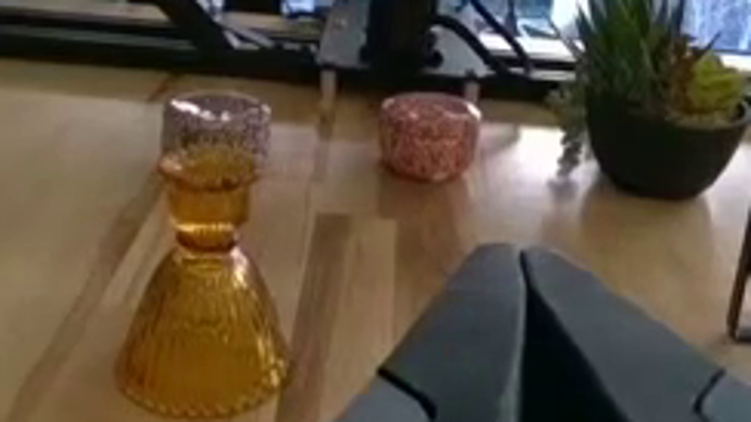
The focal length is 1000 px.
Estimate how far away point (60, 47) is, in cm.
76.5
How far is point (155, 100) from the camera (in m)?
0.709
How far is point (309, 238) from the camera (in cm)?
53.2
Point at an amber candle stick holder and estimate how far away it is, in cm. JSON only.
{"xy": [204, 361], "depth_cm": 38.4}
